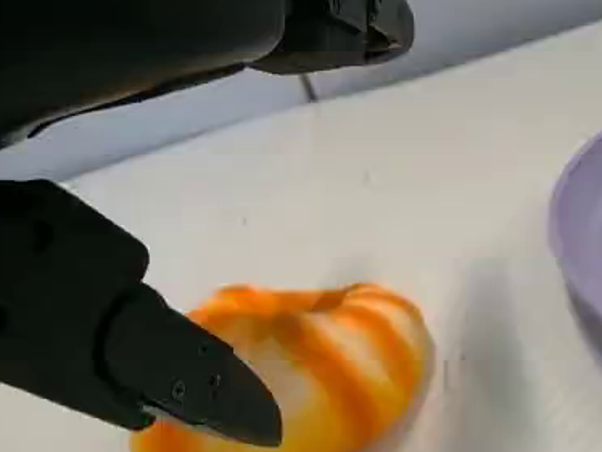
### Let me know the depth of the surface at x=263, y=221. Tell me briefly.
Roughly 36.9 cm.

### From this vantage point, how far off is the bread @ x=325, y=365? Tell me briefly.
About 19.1 cm.

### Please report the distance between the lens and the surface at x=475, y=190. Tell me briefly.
It's roughly 31.3 cm from the lens.

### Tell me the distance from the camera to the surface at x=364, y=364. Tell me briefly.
About 19.4 cm.

